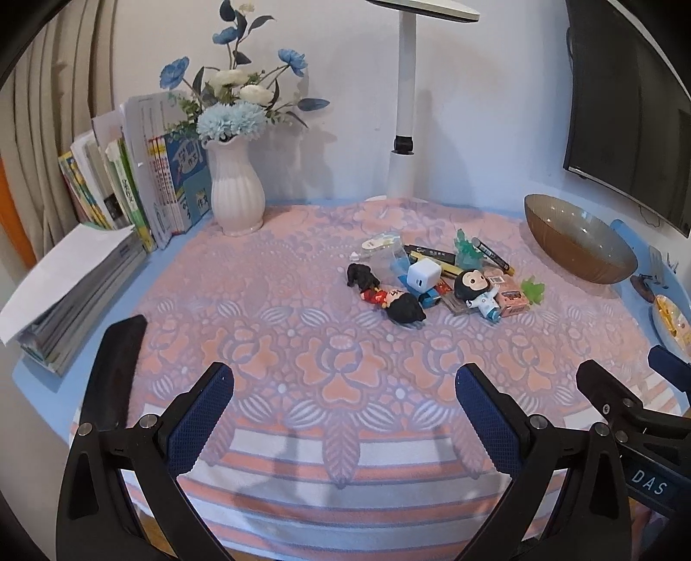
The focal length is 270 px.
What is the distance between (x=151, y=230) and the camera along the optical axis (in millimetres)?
397

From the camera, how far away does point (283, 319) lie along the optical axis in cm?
27.2

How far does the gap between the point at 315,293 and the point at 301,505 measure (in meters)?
0.221

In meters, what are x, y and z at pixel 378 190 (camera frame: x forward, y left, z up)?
(0.538, -0.077, 0.210)

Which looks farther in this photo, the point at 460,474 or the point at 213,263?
the point at 213,263

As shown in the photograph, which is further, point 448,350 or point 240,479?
point 448,350

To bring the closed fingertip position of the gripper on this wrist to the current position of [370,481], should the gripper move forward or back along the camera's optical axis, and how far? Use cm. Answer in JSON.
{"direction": "forward", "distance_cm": 1.9}

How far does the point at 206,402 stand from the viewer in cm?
8.1

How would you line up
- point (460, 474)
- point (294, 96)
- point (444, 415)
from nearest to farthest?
1. point (460, 474)
2. point (444, 415)
3. point (294, 96)

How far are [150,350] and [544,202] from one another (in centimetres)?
68.7

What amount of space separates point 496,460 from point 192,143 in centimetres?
61.8

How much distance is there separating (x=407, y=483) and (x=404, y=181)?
1.453 ft

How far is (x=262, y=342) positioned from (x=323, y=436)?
0.111 m

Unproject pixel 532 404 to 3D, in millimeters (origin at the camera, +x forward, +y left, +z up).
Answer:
(179, -173, -106)

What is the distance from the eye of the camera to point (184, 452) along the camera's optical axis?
0.200 feet

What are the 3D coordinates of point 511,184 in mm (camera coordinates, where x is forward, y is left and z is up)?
(489, -391, 239)

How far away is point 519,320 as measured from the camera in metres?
0.261

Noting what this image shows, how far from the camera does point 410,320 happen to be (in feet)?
0.836

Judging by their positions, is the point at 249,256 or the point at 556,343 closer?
the point at 556,343

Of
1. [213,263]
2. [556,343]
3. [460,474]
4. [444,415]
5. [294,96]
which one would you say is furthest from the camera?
[294,96]

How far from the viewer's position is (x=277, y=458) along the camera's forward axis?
16.2 centimetres

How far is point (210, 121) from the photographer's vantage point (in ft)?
0.928

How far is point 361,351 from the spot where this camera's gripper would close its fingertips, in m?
0.113

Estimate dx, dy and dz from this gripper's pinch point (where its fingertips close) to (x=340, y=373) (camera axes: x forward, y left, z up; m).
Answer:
(0.093, 0.001, -0.039)

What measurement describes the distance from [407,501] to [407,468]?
27mm

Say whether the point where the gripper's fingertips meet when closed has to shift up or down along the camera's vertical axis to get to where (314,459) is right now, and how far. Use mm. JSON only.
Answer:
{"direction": "down", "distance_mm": 89}

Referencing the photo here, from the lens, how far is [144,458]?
0.045 m
